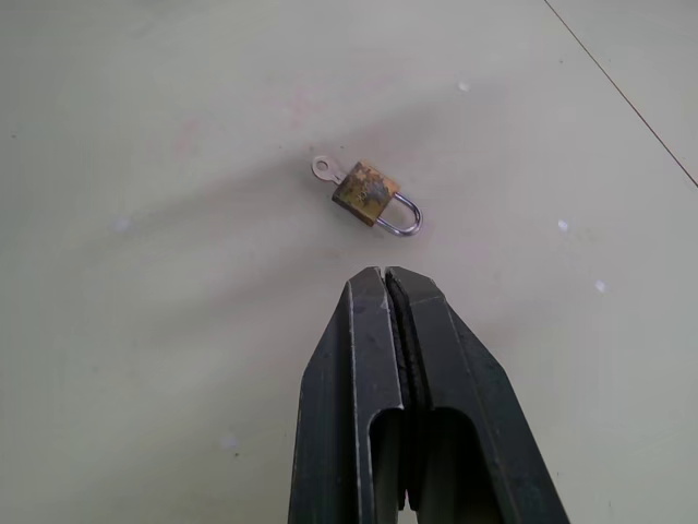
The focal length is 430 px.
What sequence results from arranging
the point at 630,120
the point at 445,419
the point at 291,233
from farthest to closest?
the point at 630,120, the point at 291,233, the point at 445,419

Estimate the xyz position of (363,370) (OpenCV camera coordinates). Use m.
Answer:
(0.003, 0.016, 0.063)

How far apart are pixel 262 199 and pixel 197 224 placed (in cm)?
2.8

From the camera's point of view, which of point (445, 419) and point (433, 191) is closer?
point (445, 419)

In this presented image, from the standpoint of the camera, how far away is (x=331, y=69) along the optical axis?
0.212m

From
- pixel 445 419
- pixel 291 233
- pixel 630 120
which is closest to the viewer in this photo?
pixel 445 419

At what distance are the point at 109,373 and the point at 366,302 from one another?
11.2cm

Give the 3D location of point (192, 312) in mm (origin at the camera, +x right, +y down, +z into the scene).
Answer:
(-55, 19, 157)

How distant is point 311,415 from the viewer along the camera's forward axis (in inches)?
2.35

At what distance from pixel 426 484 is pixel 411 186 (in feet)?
0.484

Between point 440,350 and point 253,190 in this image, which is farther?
point 253,190

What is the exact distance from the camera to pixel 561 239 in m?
0.196

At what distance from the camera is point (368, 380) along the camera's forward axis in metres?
0.061

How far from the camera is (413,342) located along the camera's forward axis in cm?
6.8

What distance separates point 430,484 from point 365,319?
0.026 m

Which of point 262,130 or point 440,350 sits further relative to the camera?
point 262,130

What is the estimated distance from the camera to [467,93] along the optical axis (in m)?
0.217

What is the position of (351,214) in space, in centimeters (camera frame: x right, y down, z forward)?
(0.3, -2.0, 18.6)

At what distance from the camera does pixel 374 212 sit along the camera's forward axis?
18.1cm

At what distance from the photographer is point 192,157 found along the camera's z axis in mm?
185

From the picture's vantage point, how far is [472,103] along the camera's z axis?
0.215m

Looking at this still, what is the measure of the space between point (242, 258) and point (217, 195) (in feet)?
0.100
